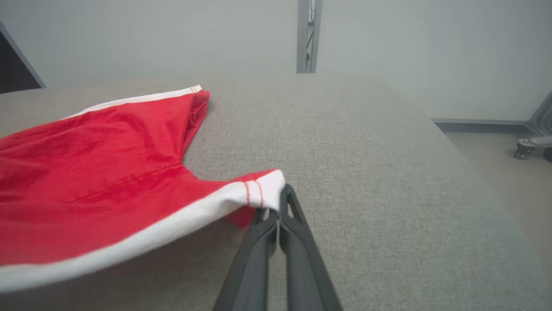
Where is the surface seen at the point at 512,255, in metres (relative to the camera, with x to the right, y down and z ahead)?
(0.205, 0.071, 0.173)

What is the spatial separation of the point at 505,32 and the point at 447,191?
0.828 meters

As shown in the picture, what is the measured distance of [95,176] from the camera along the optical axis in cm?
22.0

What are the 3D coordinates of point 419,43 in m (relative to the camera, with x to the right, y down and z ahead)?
(0.464, -0.420, 0.669)

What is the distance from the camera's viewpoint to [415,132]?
0.291 metres

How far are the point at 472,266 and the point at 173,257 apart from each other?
246mm

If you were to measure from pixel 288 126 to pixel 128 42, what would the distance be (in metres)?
0.722

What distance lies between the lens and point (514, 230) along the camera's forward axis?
0.622 ft

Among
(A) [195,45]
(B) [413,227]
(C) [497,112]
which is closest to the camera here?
(B) [413,227]

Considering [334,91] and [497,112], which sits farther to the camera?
[497,112]

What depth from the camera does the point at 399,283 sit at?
0.521ft

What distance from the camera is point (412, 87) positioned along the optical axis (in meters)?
0.776

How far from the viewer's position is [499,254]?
0.174 metres

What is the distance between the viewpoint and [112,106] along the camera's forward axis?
0.306 meters

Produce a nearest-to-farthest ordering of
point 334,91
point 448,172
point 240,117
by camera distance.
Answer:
point 448,172
point 240,117
point 334,91

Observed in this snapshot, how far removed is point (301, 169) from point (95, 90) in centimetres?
44.2

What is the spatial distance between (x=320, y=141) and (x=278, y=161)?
0.217ft

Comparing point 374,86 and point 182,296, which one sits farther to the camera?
point 374,86

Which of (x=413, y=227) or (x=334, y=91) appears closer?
(x=413, y=227)

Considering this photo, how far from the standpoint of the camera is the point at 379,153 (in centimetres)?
25.7

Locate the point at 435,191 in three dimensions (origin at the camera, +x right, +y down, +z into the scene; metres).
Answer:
(0.166, 0.019, 0.218)

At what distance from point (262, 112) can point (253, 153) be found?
94 millimetres

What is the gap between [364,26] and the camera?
64.6 cm
